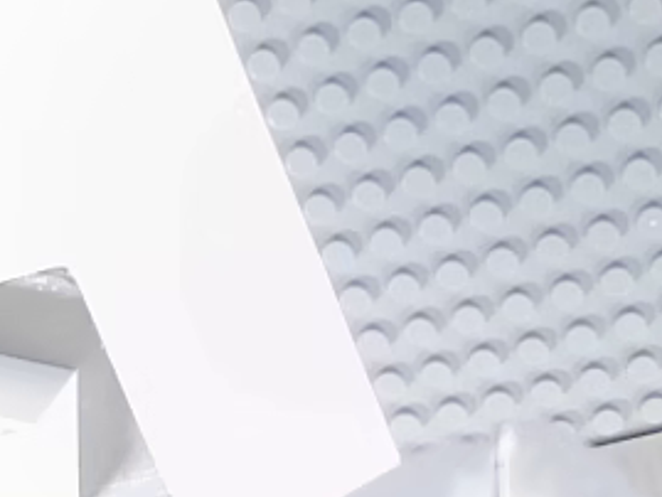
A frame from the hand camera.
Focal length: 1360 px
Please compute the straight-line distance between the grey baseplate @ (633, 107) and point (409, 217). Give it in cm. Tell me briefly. 3.9 cm or so.
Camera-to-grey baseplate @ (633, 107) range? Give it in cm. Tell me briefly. Looks like 19.5 cm.
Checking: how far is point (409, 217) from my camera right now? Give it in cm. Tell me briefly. 20.9 cm, roughly.
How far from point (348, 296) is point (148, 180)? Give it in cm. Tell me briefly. It comes to 3.7 cm.
